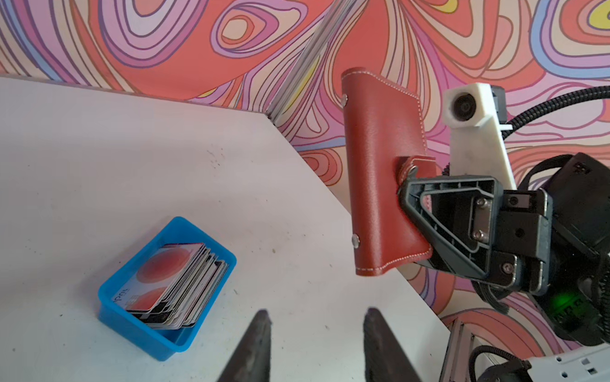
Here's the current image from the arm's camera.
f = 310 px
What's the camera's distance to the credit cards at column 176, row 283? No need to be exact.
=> 34 centimeters
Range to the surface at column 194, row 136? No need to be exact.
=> 61 centimeters
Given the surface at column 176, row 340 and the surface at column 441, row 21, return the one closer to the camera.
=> the surface at column 176, row 340
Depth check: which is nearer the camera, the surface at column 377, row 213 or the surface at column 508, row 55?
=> the surface at column 377, row 213
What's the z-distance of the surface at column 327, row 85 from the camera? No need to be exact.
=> 87 centimeters
